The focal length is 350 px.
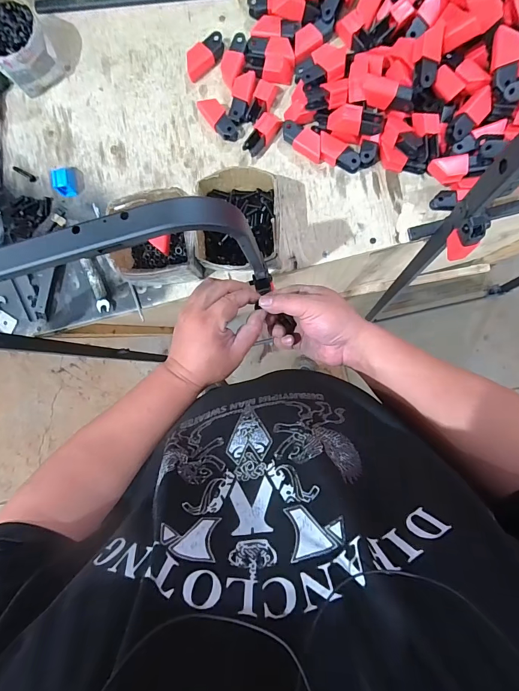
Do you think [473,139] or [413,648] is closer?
[413,648]

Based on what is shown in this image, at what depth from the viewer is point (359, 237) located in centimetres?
62.7

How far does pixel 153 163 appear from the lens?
67.4 cm

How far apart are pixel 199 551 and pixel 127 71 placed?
83.7cm

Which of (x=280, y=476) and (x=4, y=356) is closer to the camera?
(x=280, y=476)

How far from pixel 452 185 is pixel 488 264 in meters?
0.815

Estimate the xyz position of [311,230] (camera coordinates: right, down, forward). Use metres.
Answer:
(0.095, -0.210, 0.638)

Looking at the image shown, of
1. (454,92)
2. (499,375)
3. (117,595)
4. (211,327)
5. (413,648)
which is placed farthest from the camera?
(499,375)

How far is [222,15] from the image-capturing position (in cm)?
66.1

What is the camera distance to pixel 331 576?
19.9cm

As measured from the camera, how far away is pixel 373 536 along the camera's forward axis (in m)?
0.207

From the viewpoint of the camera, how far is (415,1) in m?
0.592

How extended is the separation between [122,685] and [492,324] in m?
1.543

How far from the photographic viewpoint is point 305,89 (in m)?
0.609

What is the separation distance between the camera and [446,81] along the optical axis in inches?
21.98

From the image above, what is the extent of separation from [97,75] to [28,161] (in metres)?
0.219

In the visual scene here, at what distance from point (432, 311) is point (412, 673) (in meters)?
1.420

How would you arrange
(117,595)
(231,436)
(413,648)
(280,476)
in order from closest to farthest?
(413,648), (117,595), (280,476), (231,436)

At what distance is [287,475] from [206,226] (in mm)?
263

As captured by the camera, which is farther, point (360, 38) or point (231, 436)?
point (360, 38)

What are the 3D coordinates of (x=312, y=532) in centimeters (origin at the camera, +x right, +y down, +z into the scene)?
(3.4, 12.0, 22.5)

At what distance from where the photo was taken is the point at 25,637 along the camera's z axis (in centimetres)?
18.7

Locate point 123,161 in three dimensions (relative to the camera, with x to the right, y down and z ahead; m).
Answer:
(-0.264, -0.359, 0.682)
